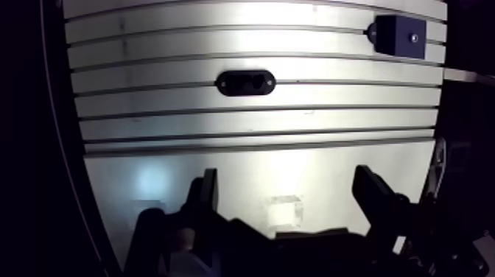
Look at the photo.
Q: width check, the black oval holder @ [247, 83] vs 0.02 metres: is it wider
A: yep
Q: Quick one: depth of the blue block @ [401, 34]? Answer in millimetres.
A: 407 millimetres
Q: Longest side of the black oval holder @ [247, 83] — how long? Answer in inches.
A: 4.3 inches
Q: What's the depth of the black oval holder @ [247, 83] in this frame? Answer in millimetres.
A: 479 millimetres
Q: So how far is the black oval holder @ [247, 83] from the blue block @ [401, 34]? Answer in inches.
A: 11.5 inches
